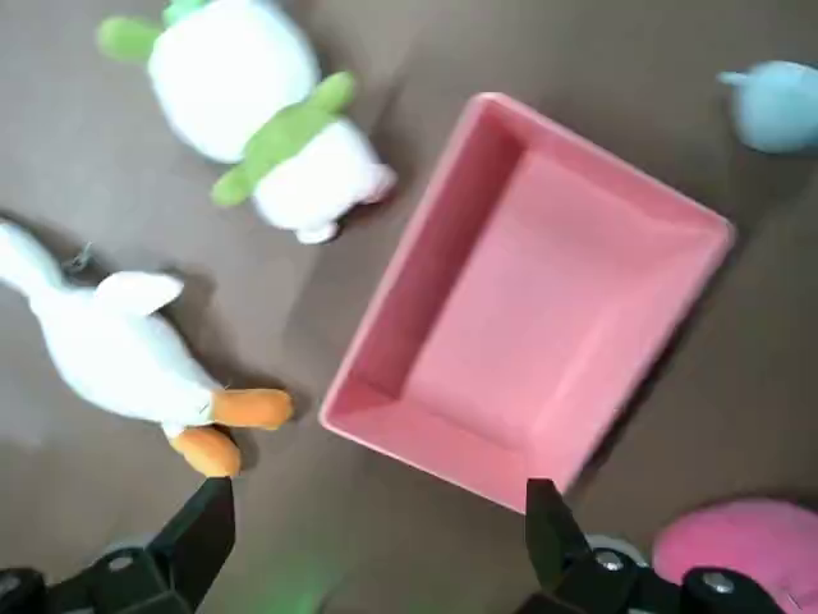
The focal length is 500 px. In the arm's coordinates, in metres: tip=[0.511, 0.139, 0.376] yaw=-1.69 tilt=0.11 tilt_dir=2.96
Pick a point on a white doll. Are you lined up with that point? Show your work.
White doll: at (118, 354)
Going straight down, the gripper lands at: (405, 284)
Error right in the image ~ -0.272 m
Error up in the image ~ -0.058 m
Image right, in the arm's axes = (cos(yaw), sin(yaw)) = (cos(-1.69), sin(-1.69)) = (-0.119, -0.993)
Image up, in the arm's axes = (-sin(yaw), cos(yaw)) = (0.993, -0.119)
Move = error right * image right + error up * image up = -0.272 * (-0.119, -0.993) + (-0.058) * (0.993, -0.119) = (-0.025, 0.277) m
Goal = tip + move = (0.511, 0.139) + (-0.025, 0.277) = (0.486, 0.416) m
Distance to move = sqrt((-0.025)**2 + 0.277**2) = 0.278 m
Lined up (within 0.02 m)? 0.278 >= 0.02, so no
